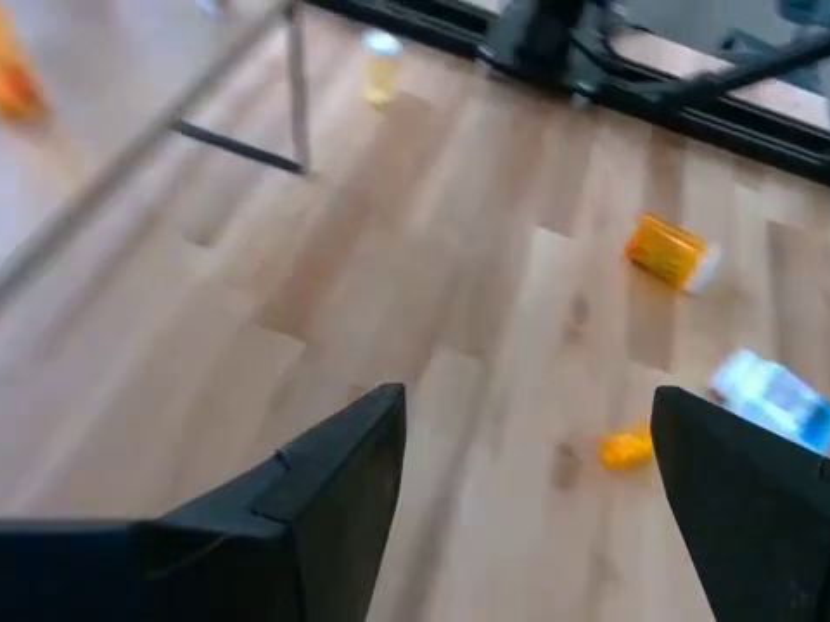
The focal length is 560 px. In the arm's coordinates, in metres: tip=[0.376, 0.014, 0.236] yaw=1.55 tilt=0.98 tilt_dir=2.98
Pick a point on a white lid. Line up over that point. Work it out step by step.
White lid: pixel (699, 279)
Going straight down, the gripper lands at: (418, 604)
Gap right in the image ≈ 0.210 m
Gap up in the image ≈ 0.243 m
Image right, in the arm's axes = (cos(yaw), sin(yaw)) = (cos(1.55), sin(1.55)) = (0.021, 1.000)
Image up, in the arm's axes = (-sin(yaw), cos(yaw)) = (-1.000, 0.021)
Move = gap right * image right + gap up * image up = 0.210 * (0.021, 1.000) + 0.243 * (-1.000, 0.021) = (-0.239, 0.215) m
Goal = tip + move = (0.376, 0.014) + (-0.239, 0.215) = (0.137, 0.229) m
Length of the move = sqrt((-0.239)^2 + 0.215^2) = 0.321 m
Lined up before moving (within 0.02 m)? 0.321 >= 0.02, so no
